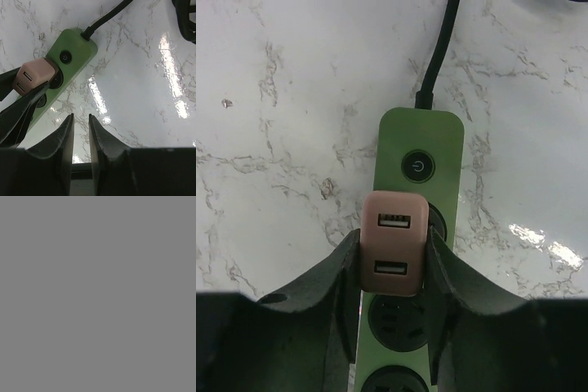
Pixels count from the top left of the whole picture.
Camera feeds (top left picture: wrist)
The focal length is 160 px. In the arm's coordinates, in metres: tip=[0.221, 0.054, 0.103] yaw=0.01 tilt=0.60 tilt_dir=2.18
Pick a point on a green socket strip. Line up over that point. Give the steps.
Green socket strip: pixel (71, 58)
Spot straight below the gripper: (105, 86)
Error right in the picture ≈ -0.039 m
Error up in the picture ≈ 0.042 m
Picture right, in the arm's axes = (cos(yaw), sin(yaw)) = (cos(0.01), sin(0.01)) = (1.000, 0.010)
Picture up, in the arm's axes = (-sin(yaw), cos(yaw)) = (-0.010, 1.000)
Move = error right × picture right + error up × picture up = -0.039 × (1.000, 0.010) + 0.042 × (-0.010, 1.000) = (-0.039, 0.042) m
New position = tip + move = (0.221, 0.054) + (-0.039, 0.042) = (0.182, 0.096) m
Distance to move = √((-0.039)² + 0.042²) = 0.057 m
Already lined up (within 0.02 m)? 0.057 ≥ 0.02, so no
